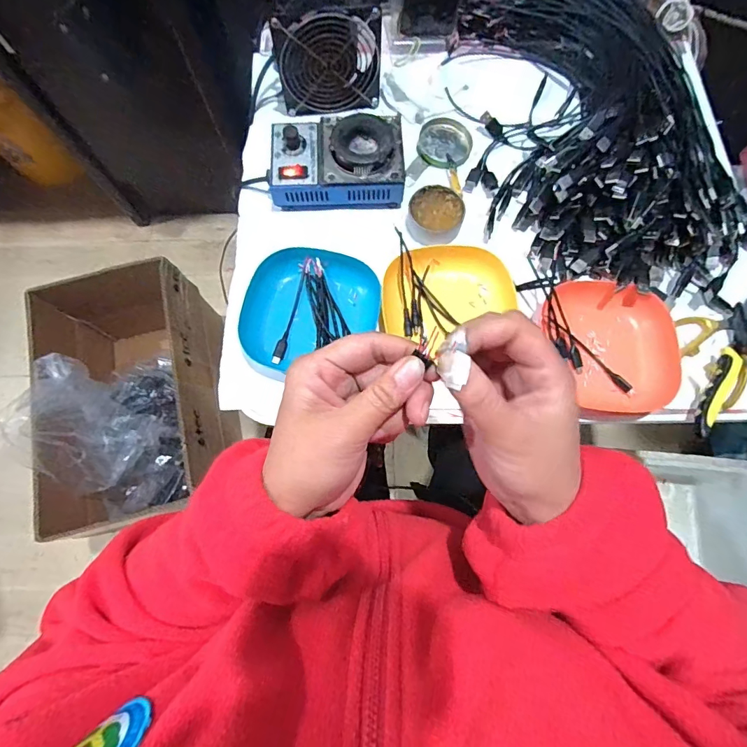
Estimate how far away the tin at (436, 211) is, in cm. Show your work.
Edge pixels: (436, 184), (436, 244)
Real size ≈ 6.9 cm
Size in the image = 244 - 184 = 60 px
Focal length ≈ 430 px
Distance from the camera = focal length * real size / size in the image = 430 * 6.9 / 60 = 49.5 cm
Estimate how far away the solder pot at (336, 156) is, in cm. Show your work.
Edge pixels: (270, 165), (404, 165)
Real size ≈ 15.5 cm
Size in the image = 404 - 270 = 134 px
Distance from the camera = focal length * real size / size in the image = 430 * 15.5 / 134 = 49.7 cm
